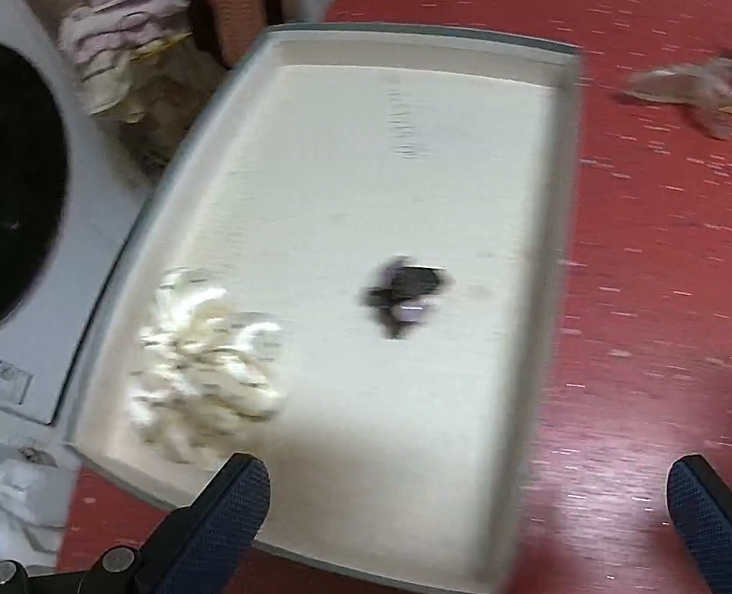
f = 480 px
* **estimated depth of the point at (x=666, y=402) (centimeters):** 18
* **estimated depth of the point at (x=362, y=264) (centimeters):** 23
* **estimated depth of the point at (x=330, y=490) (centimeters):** 19
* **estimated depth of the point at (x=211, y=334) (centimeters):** 21
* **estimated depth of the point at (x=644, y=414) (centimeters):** 18
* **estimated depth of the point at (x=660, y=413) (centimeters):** 18
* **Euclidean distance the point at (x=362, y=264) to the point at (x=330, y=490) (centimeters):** 11
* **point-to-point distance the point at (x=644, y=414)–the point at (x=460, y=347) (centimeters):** 9
